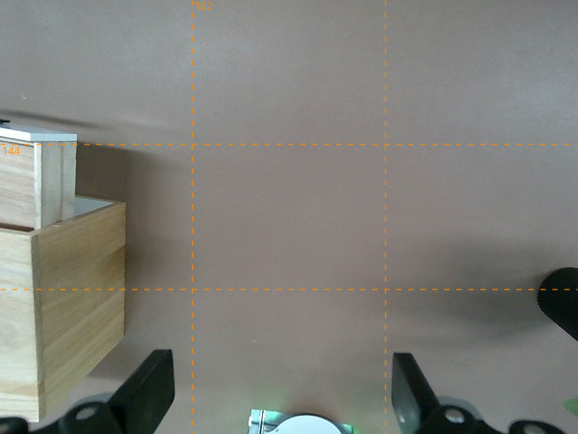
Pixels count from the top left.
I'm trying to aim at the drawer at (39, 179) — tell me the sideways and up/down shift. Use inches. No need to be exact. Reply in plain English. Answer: Go 12 in left and 3 in up.
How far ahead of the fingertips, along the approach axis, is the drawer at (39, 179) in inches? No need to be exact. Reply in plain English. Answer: Estimated 11 in.
